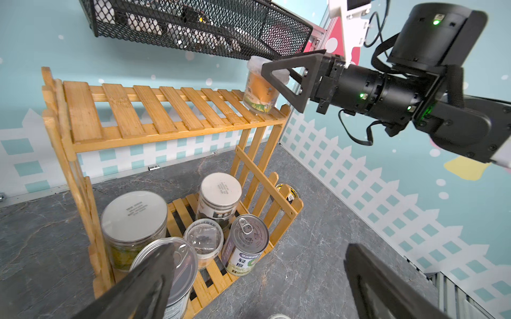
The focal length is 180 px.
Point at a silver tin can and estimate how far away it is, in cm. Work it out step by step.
Pixel: (221, 187)
Edge pixels: (210, 218), (227, 174)
Size in the image = √((227 − 210)² + (218 − 174)²) = 47 px
Actual size ≈ 9.2 cm
Distance from the camera = focal length × actual size ÷ size in the image = 180 × 9.2 ÷ 47 = 35.2 cm
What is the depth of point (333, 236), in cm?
52.9
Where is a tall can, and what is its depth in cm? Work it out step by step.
Pixel: (245, 245)
Edge pixels: (227, 238), (262, 252)
Size in the image = √((262 − 227)² + (252 − 238)²) = 38 px
Actual size ≈ 6.5 cm
Distance from the camera = focal length × actual size ÷ size in the image = 180 × 6.5 ÷ 38 = 30.8 cm
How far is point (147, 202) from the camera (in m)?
0.291
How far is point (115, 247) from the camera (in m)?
0.246
